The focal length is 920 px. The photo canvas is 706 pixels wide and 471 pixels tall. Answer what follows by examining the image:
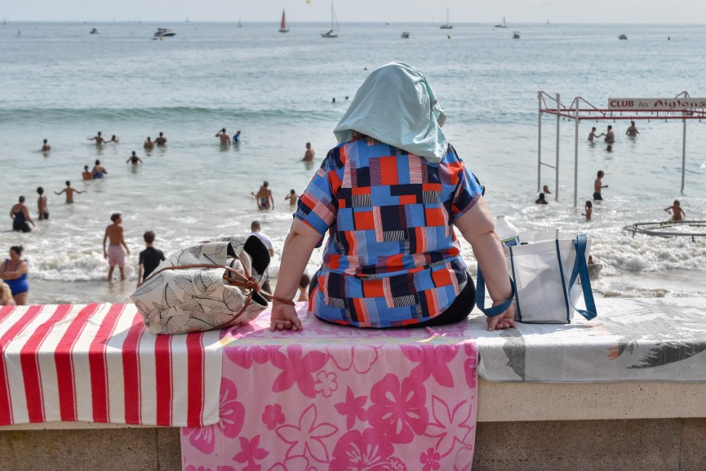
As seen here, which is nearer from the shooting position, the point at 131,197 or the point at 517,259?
the point at 517,259

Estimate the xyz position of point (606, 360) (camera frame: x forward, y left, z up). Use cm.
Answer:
(308, -86, -42)

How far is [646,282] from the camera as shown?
44.6ft

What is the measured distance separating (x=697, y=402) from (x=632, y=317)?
419 millimetres

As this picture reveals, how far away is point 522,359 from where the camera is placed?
122 inches

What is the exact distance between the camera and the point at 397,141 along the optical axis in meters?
3.12

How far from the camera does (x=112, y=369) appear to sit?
3.09 metres

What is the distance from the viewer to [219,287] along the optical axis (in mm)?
3230

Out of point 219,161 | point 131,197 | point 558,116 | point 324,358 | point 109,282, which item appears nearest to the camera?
point 324,358

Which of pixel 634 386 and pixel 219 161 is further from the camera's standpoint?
pixel 219 161

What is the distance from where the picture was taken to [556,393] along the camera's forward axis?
10.2 ft

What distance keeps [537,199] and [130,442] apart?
19.6 metres

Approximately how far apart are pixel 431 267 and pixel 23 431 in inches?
60.4

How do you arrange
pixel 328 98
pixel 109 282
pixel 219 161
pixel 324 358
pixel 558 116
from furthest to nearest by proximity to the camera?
pixel 328 98 > pixel 219 161 > pixel 558 116 > pixel 109 282 > pixel 324 358

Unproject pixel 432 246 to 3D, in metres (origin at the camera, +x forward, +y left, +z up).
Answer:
(3.28, -0.29, -0.04)

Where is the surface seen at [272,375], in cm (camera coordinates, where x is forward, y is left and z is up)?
(313, 27, -47)

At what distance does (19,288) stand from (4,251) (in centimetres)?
456

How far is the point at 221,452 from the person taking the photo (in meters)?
3.17

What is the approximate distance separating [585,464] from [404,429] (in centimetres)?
69

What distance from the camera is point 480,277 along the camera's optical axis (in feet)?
11.2

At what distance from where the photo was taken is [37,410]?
3.10 m

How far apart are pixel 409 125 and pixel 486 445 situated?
1.18 meters
